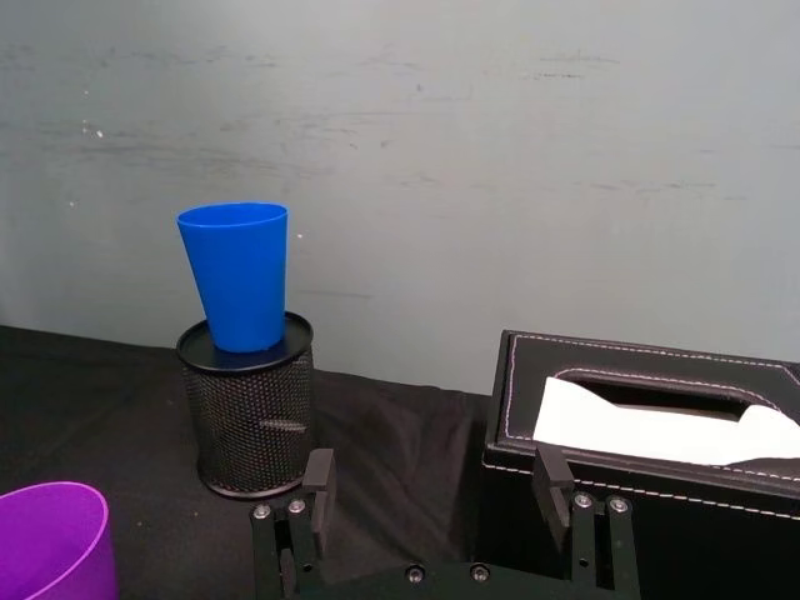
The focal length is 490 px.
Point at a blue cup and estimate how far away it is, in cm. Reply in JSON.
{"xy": [234, 243], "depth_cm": 26.8}
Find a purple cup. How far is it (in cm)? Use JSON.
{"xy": [56, 556], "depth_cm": 22.2}
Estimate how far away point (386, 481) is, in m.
0.331
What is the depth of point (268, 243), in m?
0.279
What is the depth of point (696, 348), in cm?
67.6
